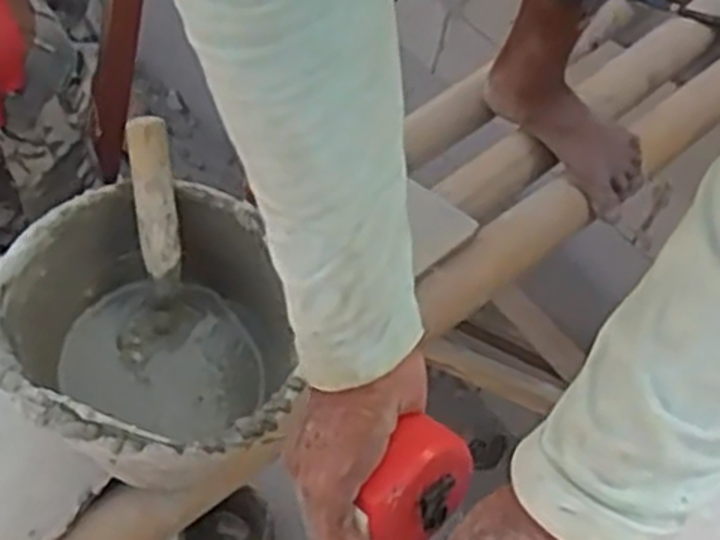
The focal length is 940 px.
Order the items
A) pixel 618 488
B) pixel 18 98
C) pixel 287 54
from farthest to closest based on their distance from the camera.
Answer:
pixel 18 98 → pixel 287 54 → pixel 618 488

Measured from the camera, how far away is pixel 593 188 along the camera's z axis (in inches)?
40.72

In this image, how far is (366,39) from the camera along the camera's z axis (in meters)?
0.42

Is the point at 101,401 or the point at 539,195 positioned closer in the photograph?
the point at 101,401

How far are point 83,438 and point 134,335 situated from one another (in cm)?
17.0

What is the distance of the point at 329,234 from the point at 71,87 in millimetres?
2031

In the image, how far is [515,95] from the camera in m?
1.03

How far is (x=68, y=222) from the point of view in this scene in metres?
0.74

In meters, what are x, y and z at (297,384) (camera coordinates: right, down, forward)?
(-0.044, 0.082, 0.666)

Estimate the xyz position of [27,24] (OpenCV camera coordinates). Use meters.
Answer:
(-0.790, -0.583, 2.194)

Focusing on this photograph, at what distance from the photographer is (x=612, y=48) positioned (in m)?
1.27

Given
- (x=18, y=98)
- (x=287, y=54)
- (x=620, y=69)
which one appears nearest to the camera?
(x=287, y=54)

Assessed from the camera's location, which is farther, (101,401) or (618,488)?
(101,401)

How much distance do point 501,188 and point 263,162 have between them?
66.2 cm

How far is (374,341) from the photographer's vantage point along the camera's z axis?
47.7 centimetres

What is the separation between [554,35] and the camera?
0.99 meters

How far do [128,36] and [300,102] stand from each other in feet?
7.62

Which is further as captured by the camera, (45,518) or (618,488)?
(45,518)

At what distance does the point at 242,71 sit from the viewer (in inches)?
15.87

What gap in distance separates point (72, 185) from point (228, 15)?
2.17 m

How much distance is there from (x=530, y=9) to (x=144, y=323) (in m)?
0.53

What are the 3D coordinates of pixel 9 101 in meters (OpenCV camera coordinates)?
(-0.837, -0.404, 2.205)

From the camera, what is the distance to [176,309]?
2.630ft
